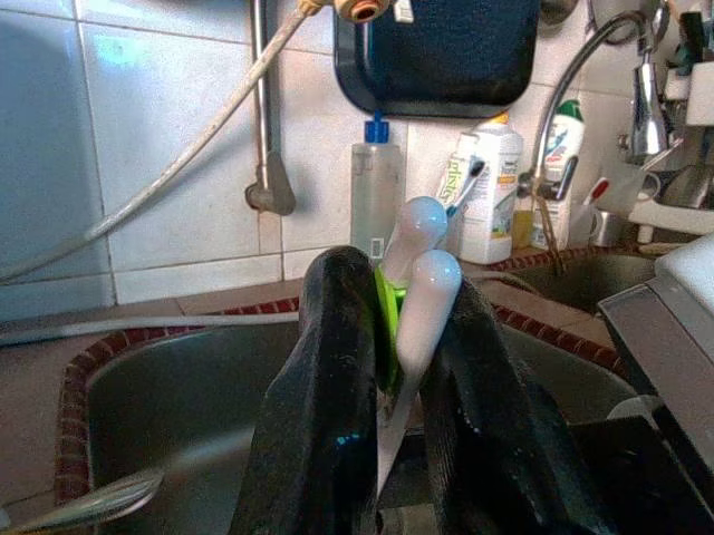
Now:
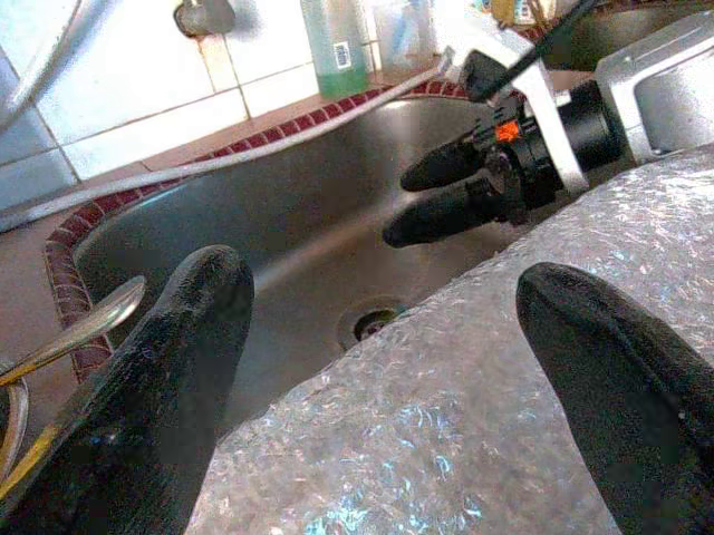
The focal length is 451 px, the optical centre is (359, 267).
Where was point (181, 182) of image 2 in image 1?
[205, 329]
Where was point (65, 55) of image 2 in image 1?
[149, 205]
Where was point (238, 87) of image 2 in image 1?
[280, 253]
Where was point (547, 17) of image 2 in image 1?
[559, 247]
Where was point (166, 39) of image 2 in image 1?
[234, 207]
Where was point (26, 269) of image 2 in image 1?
[41, 390]
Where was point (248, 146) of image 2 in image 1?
[275, 309]
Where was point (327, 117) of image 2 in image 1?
hidden
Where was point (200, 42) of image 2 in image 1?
[260, 213]
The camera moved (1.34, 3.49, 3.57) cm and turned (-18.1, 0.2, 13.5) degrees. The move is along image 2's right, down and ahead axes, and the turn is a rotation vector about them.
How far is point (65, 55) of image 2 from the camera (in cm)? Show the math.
Match in image 1: (149, 205)
Lens distortion: small
Without the rotation = (149, 205) rotated by (18.1, -0.2, -13.5) degrees = (103, 107)
Disparity in y = 107 - 55 = 52 px
Pixels from centre = 107 - 267 = -160 px
Depth = (focal length · move down - pixels from centre · move ahead) / disparity = (451 · 3.49 - (-160) · 3.57) / 52 = (1573.99 - (-571.2)) / 52 = 2145.19 / 52 = 41.3 cm
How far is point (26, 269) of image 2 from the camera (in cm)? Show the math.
Match in image 1: (41, 390)
Lens distortion: small
Without the rotation = (41, 390) rotated by (18.1, -0.2, -13.5) degrees = (76, 312)
Disparity in x = 76 - 26 = 50 px
Pixels from centre = 76 - 359 = -283 px
Depth = (focal length · move right - pixels from centre · move ahead) / disparity = (451 · 1.34 - (-283) · 3.57) / 50 = (604.34 - (-1010.31)) / 50 = 1614.65 / 50 = 32.3 cm
